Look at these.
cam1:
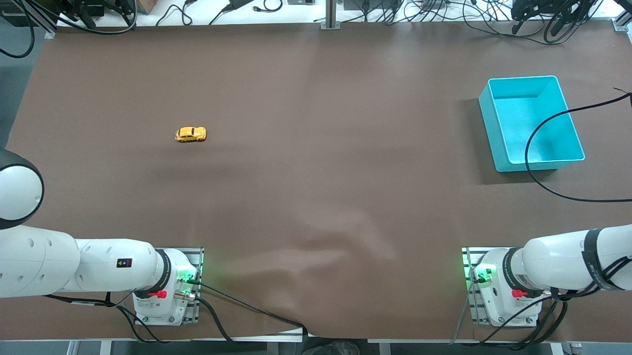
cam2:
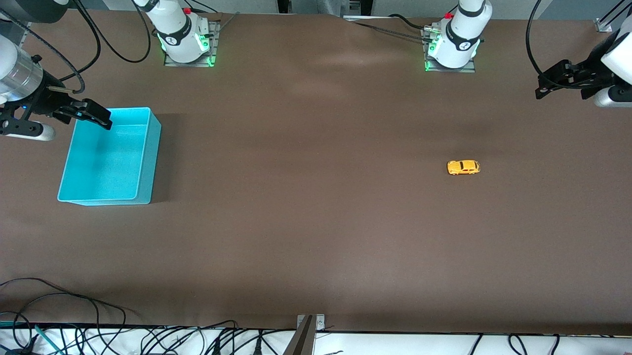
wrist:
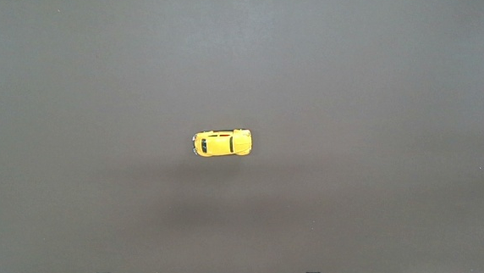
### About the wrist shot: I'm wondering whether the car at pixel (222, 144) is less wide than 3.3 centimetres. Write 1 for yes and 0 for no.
0

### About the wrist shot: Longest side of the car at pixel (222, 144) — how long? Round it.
11 centimetres

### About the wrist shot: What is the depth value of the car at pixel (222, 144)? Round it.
60 centimetres

